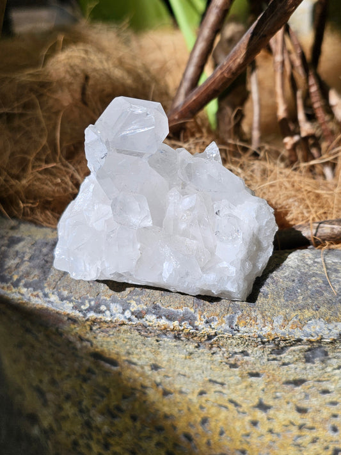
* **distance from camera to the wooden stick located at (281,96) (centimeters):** 30.8
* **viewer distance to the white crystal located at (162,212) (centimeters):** 20.8
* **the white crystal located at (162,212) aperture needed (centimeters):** 6.7
